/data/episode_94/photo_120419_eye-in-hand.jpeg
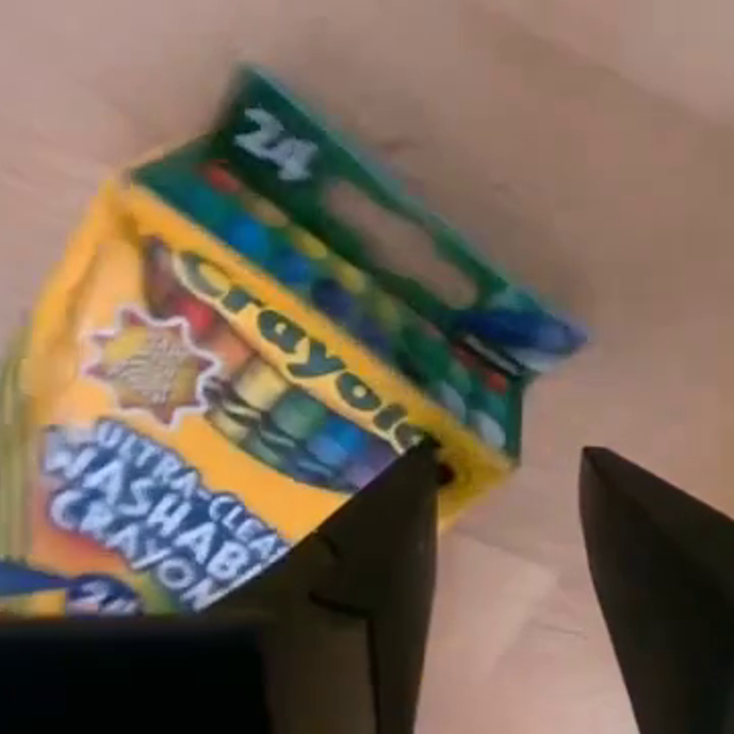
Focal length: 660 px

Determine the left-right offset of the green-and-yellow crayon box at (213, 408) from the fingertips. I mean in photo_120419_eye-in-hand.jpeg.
Just about 0.050 metres to the left.
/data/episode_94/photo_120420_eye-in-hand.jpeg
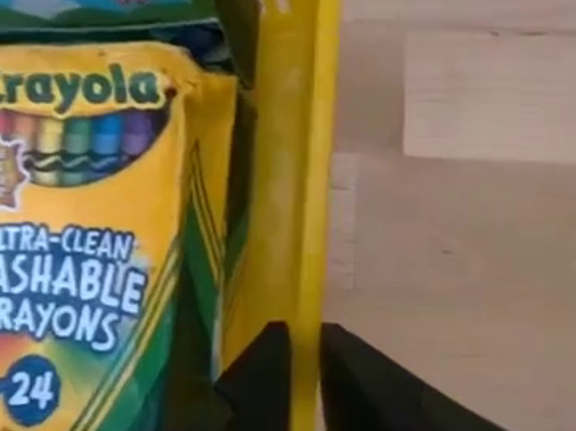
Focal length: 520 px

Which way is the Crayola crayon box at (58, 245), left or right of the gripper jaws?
The Crayola crayon box at (58, 245)? left.
